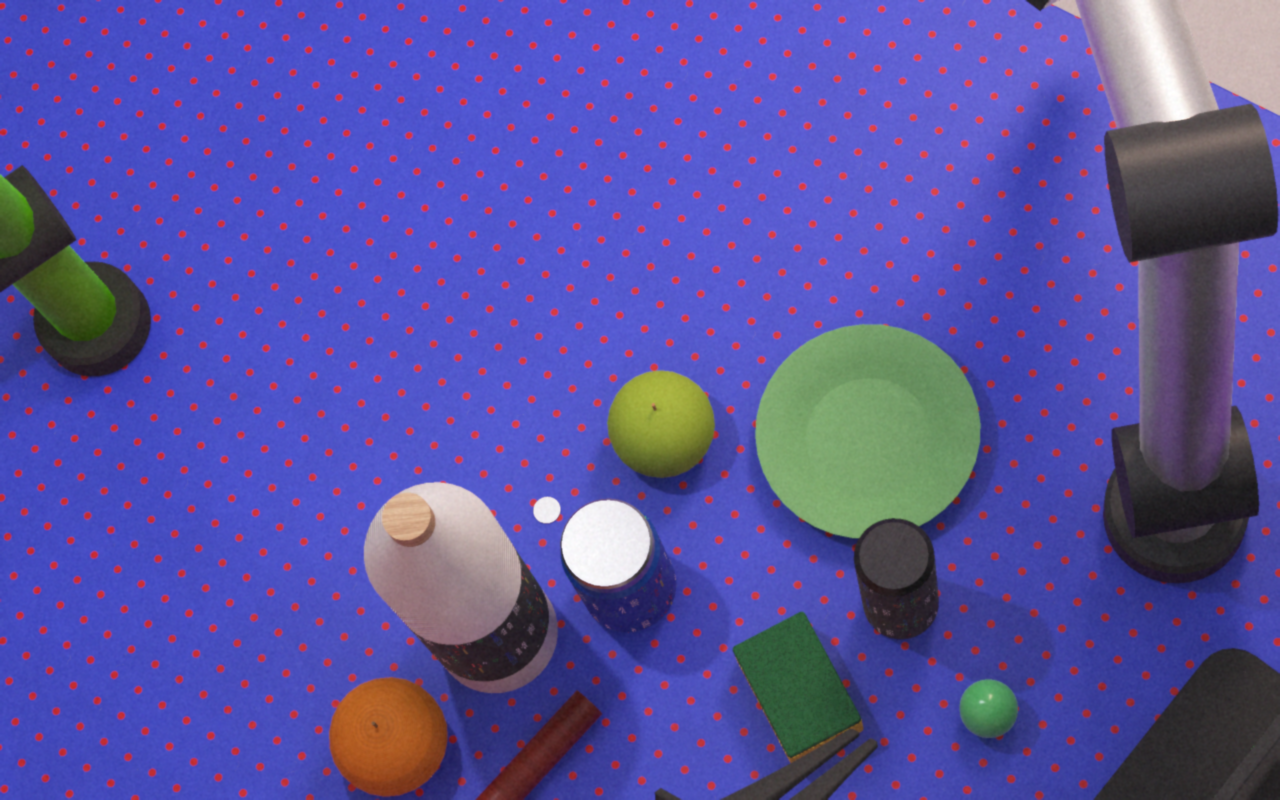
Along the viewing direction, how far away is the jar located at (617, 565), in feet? 5.9
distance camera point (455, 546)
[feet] 5.5
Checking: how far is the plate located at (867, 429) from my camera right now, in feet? 6.3
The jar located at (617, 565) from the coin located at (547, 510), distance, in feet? 0.5
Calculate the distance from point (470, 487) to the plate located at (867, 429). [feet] 1.0
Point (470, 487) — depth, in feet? 6.4
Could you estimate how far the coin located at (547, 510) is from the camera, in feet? 6.4
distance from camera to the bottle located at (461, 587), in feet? 5.5
